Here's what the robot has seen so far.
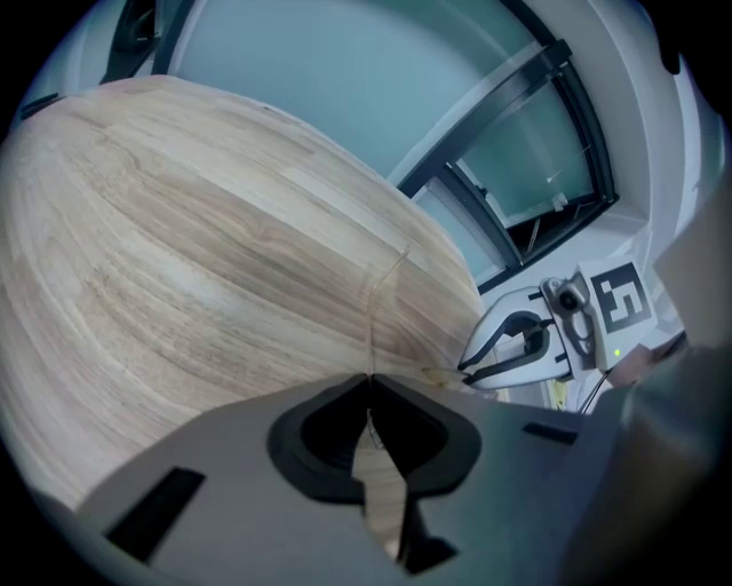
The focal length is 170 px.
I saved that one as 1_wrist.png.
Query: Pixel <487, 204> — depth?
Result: ~0.699 metres
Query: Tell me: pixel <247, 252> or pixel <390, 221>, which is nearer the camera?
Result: pixel <247, 252>
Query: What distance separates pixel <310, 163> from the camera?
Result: ~0.238 metres
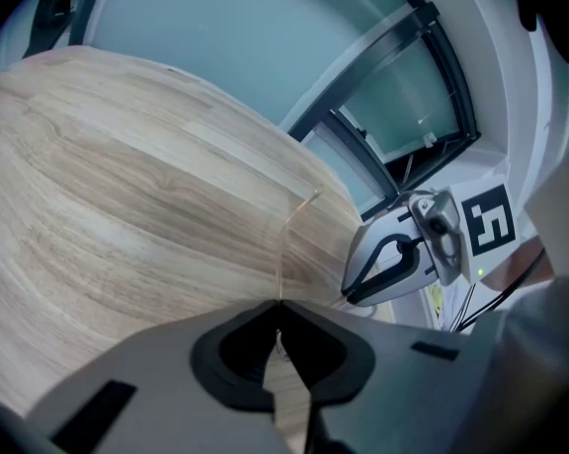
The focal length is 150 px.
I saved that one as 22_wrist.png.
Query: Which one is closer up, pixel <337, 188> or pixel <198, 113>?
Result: pixel <198, 113>
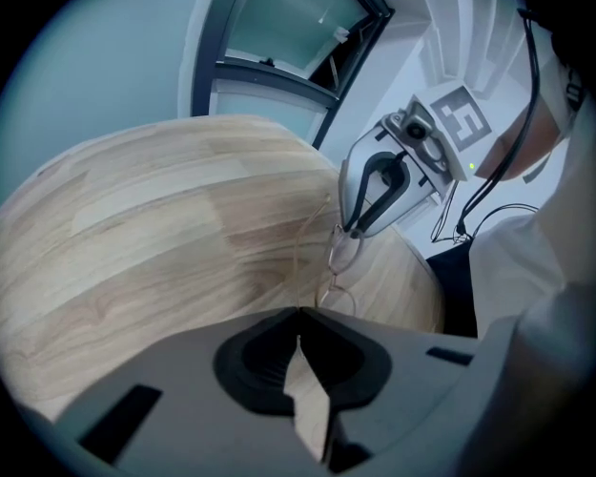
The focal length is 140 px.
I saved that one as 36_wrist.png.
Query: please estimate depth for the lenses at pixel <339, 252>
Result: ~0.177 metres
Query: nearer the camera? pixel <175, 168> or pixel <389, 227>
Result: pixel <175, 168>
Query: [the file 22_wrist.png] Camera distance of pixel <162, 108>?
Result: ~0.151 metres
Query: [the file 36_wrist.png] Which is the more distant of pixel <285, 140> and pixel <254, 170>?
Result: pixel <285, 140>
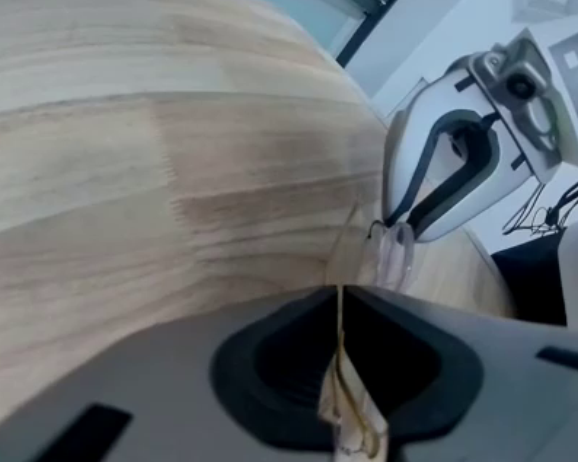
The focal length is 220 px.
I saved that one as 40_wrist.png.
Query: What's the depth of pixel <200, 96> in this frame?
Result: ~0.142 metres
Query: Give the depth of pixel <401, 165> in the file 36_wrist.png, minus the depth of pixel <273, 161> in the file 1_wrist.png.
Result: -0.064 metres
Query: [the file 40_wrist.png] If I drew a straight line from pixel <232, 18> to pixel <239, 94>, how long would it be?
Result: ~0.191 metres
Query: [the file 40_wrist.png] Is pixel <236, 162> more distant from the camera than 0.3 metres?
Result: no
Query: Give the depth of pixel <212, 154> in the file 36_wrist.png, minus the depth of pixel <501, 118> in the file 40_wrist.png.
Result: 0.117 metres
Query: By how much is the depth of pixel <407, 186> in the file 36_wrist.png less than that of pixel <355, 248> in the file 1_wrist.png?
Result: 0.065 metres
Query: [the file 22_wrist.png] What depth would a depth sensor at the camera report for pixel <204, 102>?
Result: ~0.240 metres
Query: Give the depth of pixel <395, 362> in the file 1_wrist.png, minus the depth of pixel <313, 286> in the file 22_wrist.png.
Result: -0.025 metres
